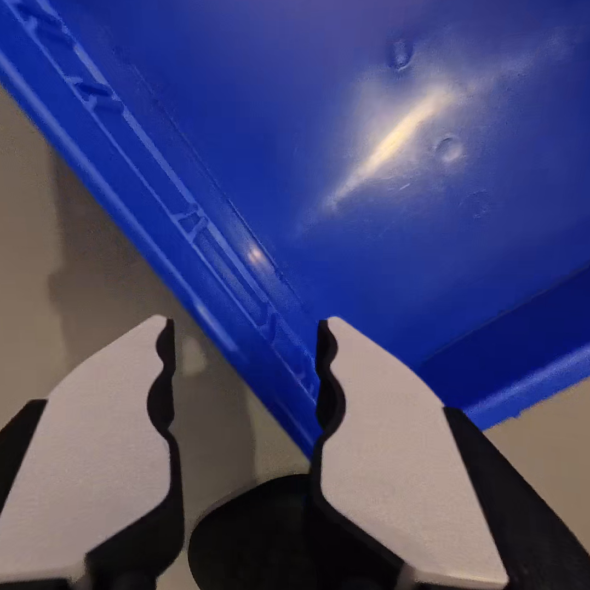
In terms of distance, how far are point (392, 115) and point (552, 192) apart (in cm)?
8.3

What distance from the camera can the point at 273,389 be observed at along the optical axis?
0.142 metres

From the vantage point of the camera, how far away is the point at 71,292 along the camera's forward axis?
222 mm

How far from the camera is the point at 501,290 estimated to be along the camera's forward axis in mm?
235

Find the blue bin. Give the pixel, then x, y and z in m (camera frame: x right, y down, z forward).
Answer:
(123,118), at (-0.059, -0.058, 0.151)

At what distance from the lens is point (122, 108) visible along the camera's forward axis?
0.157 m

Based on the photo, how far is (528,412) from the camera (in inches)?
10.12

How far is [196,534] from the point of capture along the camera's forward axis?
10.35 inches

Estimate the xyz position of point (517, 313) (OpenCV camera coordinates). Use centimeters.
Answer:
(10.9, 1.1, 23.4)

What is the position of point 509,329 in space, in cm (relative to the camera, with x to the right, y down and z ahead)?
(10.3, 1.9, 22.8)

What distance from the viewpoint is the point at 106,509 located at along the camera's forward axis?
63 millimetres

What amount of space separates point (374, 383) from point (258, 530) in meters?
0.202

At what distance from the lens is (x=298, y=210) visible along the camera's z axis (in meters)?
0.218
